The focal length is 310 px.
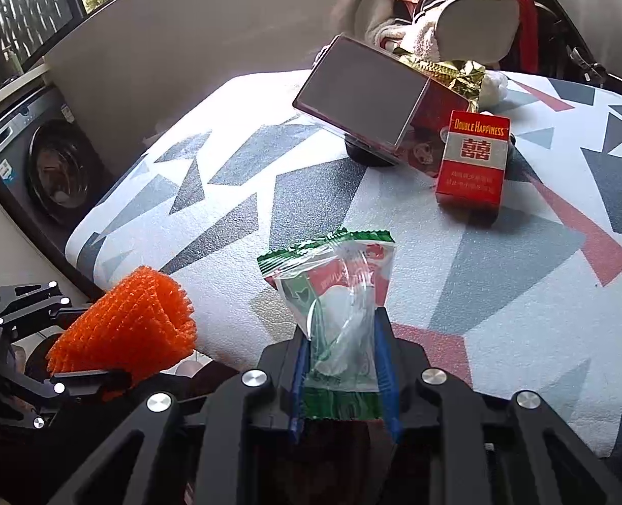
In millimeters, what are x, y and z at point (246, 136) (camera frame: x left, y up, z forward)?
(101, 176, 450)

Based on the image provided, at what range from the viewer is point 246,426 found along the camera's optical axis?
0.066 meters

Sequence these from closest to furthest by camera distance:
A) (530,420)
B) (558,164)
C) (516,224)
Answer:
(530,420), (516,224), (558,164)

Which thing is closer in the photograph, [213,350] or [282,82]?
[213,350]

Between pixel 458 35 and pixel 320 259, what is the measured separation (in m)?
0.891

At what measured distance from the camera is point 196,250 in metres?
0.305

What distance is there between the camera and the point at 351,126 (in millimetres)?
265

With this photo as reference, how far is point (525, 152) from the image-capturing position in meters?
0.268

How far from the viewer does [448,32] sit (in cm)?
63.3

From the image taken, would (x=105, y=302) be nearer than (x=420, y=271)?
Yes

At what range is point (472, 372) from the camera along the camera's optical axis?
0.526 feet

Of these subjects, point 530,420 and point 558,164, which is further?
point 558,164

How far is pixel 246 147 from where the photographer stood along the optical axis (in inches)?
16.63

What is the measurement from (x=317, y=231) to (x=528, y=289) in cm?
17.9

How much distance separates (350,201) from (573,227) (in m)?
0.207

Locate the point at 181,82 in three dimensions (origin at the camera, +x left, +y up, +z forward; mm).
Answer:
(569, 707, 1107)

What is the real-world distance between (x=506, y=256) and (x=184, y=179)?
0.408 meters

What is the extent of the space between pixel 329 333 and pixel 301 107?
22.9cm

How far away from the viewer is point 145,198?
1.375 feet

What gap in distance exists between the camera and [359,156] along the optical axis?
1.040 ft

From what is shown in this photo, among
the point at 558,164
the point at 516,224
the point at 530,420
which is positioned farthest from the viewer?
the point at 558,164

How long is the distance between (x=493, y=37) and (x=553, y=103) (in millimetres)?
586

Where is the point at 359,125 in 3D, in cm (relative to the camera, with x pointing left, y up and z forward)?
(-4.2, 11.5, 26.4)
